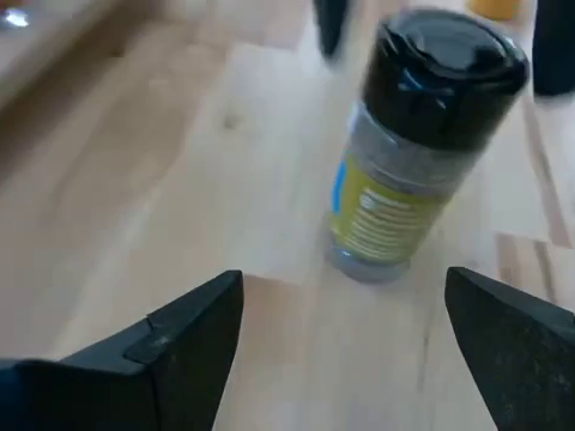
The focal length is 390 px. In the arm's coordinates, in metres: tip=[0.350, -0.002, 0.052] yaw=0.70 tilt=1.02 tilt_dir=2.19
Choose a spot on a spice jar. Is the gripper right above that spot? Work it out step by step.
Spice jar: pixel (447, 77)
Where the gripper would land: (311, 358)
Gap right in the picture ≈ 0.020 m
Gap up in the picture ≈ 0.036 m
Picture right, in the arm's axes = (cos(yaw), sin(yaw)) = (cos(0.70), sin(0.70)) = (0.765, 0.644)
Picture up, in the arm's axes = (-sin(yaw), cos(yaw)) = (-0.644, 0.765)
Move = gap right * picture right + gap up * picture up = 0.020 * (0.765, 0.644) + 0.036 * (-0.644, 0.765) = (-0.008, 0.040) m
Target = tip + move = (0.350, -0.002) + (-0.008, 0.040) = (0.342, 0.038) m
Distance to move = sqrt((-0.008)^2 + 0.040^2) = 0.041 m
Lined up (within 0.02 m)? 0.041 >= 0.02, so no
